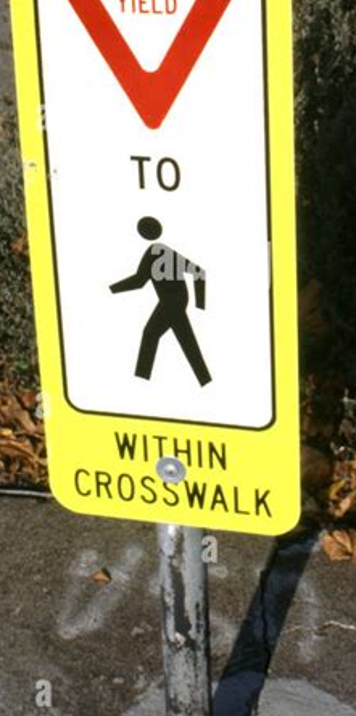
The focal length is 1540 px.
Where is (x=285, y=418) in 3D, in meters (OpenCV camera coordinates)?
(0.18, 0.10, 2.60)

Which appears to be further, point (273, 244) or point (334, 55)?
point (334, 55)

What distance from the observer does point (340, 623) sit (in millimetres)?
3676

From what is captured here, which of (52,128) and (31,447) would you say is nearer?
(52,128)

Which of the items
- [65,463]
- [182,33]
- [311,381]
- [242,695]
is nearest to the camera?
[182,33]

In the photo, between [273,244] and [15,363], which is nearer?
[273,244]

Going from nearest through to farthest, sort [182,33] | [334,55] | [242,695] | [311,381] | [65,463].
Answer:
[182,33] → [65,463] → [242,695] → [311,381] → [334,55]

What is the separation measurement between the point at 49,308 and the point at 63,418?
21 centimetres

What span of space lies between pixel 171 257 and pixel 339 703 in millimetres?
1350

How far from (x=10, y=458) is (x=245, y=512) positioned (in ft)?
5.73

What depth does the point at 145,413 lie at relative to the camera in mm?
2677

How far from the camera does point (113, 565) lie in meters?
3.90

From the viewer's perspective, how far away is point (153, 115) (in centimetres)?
243

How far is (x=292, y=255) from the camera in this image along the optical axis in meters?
2.49

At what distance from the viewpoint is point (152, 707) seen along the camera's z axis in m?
3.44

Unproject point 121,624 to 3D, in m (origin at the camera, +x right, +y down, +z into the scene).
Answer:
(-0.13, 0.63, 3.68)

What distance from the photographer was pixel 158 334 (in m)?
2.61

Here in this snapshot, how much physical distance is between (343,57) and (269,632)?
2154 mm

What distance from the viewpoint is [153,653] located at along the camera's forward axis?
3.60 m

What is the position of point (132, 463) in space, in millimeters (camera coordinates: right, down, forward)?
(-79, 186, 2727)

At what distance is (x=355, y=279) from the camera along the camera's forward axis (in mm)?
4076

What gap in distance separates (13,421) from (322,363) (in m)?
0.89

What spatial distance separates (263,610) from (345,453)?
1.84ft
